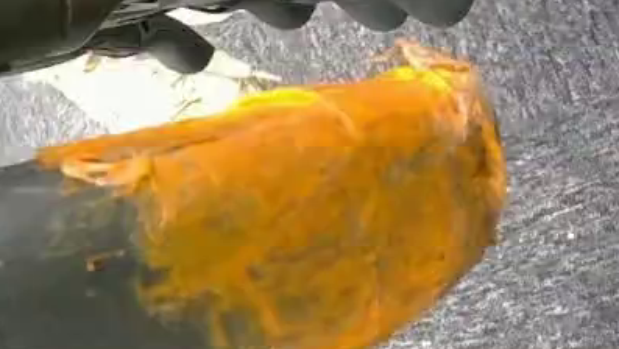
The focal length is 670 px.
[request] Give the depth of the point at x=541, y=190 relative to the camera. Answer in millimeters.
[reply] ~543 millimeters
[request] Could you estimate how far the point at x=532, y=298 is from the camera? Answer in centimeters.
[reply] ~54.9 centimeters
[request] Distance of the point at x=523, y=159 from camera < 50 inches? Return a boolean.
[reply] true
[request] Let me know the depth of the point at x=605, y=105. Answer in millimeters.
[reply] ~511 millimeters
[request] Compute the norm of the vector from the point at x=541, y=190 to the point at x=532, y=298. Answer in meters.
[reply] ~0.089 meters
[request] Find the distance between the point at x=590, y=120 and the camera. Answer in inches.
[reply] ~20.4 inches
